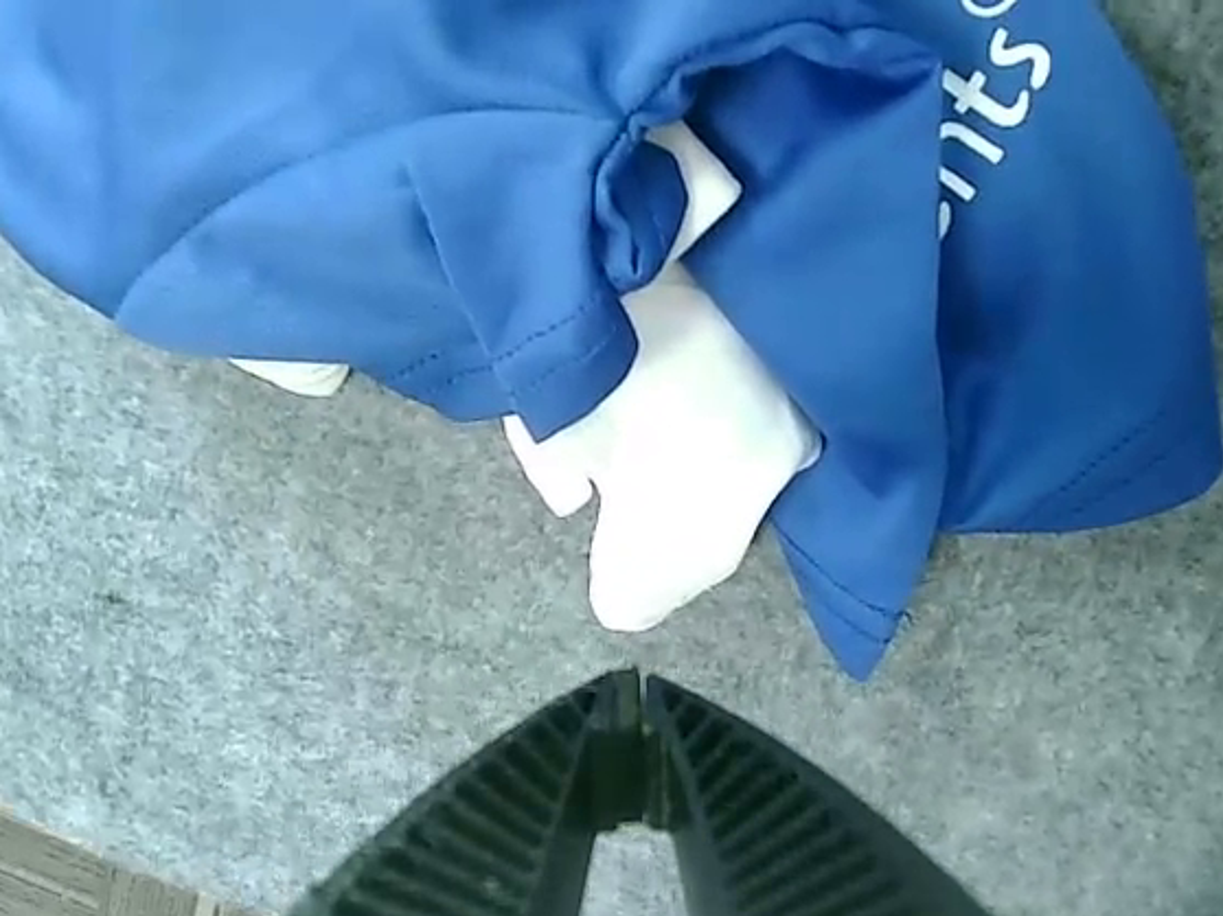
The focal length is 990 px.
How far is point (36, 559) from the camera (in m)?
0.279
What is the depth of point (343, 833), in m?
0.280
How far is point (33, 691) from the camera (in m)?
0.286
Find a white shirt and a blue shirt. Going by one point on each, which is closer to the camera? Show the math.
White shirt: at (669, 472), depth ≈ 20.6 cm
Blue shirt: at (439, 198), depth ≈ 15.1 cm
Comparison: 15.1 < 20.6
Answer: blue shirt
